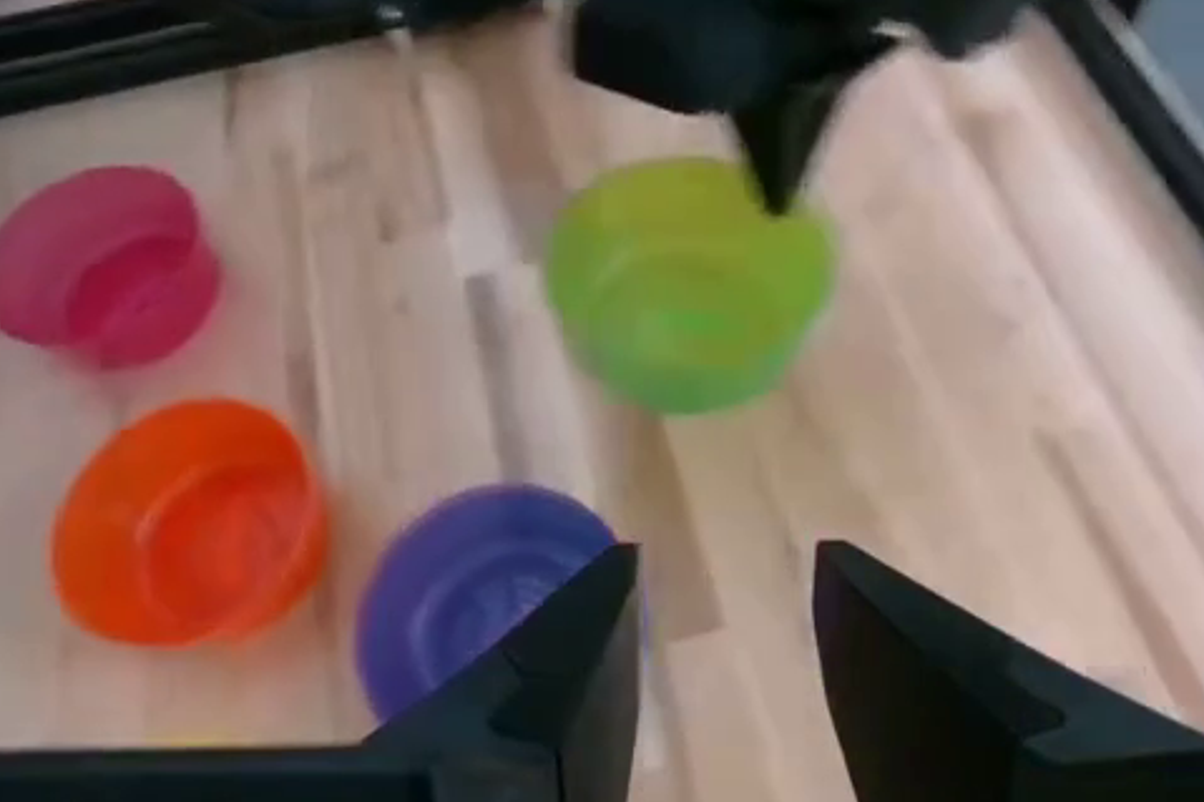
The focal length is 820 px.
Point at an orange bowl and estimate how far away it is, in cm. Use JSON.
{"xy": [187, 536], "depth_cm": 40.8}
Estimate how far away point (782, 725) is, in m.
0.360
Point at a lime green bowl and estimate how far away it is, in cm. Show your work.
Position in the image: (689, 280)
Edges: (566, 212), (794, 350)
Size in the image = sqrt((794 - 566)**2 + (350 - 212)**2) = 267 px
Actual size ~ 11.3 cm
Depth = focal length * actual size / size in the image = 820 * 11.3 / 267 = 34.7 cm
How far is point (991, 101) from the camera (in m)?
0.514
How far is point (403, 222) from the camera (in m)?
0.490
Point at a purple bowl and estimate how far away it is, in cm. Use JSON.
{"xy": [473, 564], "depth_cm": 38.0}
